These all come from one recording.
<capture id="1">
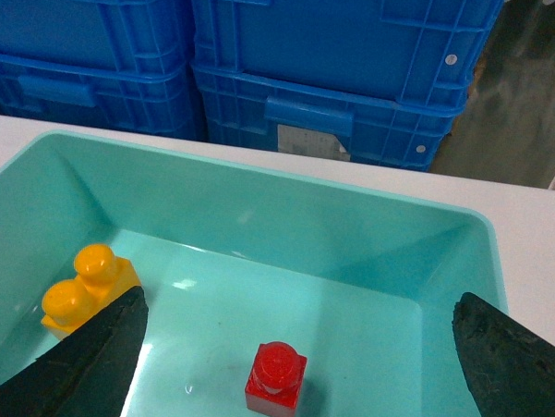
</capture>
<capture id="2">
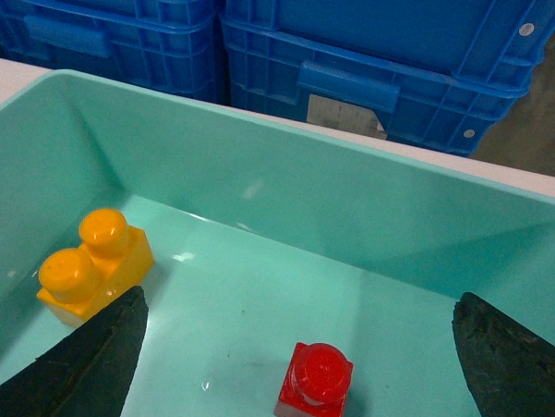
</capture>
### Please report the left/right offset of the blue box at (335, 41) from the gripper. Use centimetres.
right by 5.5

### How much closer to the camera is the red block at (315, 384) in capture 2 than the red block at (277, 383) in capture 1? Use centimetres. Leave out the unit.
3.5

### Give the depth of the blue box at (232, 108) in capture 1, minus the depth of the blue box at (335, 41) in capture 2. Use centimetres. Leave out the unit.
10.3

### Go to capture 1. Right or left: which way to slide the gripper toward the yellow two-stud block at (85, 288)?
left

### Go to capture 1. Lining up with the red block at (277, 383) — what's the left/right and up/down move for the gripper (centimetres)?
left by 0.4; down by 10.9

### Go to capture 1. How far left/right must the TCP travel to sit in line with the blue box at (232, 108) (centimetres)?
left by 6.0

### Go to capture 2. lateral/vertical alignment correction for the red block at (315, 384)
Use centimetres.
right by 1.2; down by 7.7

